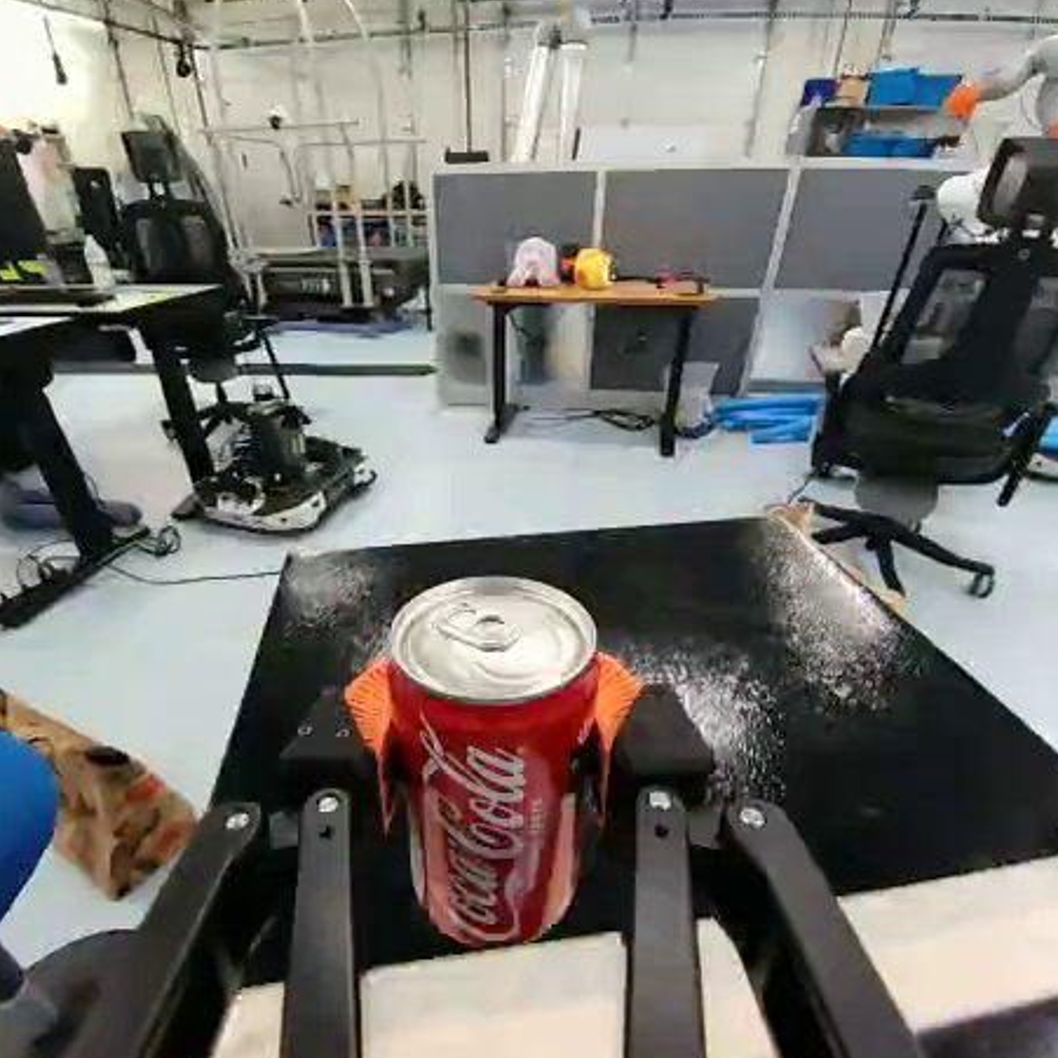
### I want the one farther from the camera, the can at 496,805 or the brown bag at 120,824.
The brown bag

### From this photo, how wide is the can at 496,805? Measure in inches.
Around 1.8 in

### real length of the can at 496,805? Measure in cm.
Around 11.9 cm

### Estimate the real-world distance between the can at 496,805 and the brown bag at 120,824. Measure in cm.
Around 106.1 cm

